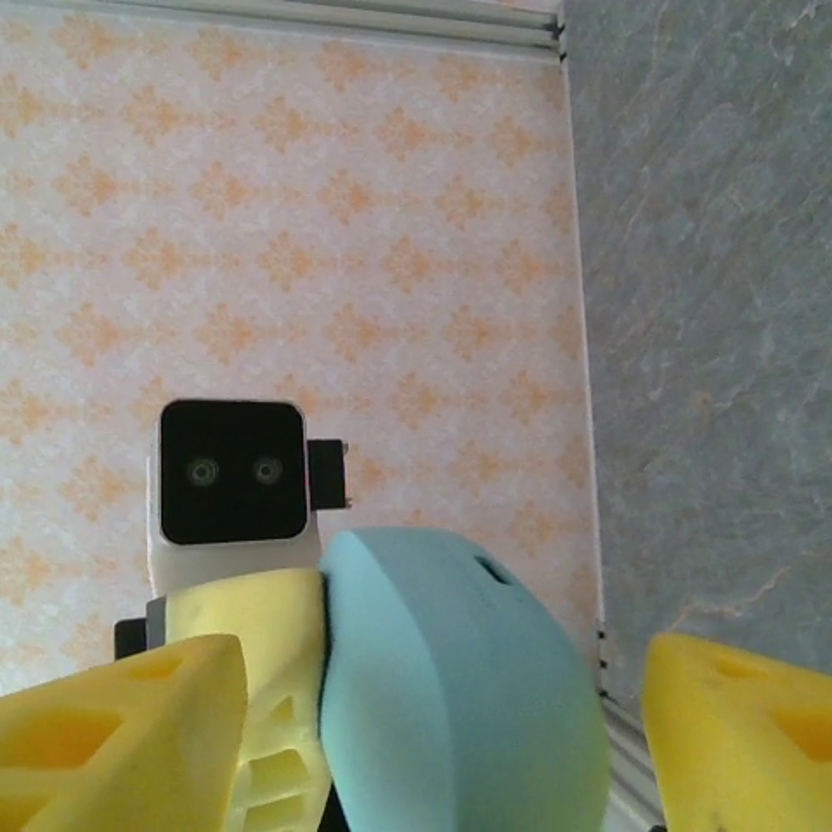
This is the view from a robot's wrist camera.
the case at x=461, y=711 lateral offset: right 2 millimetres
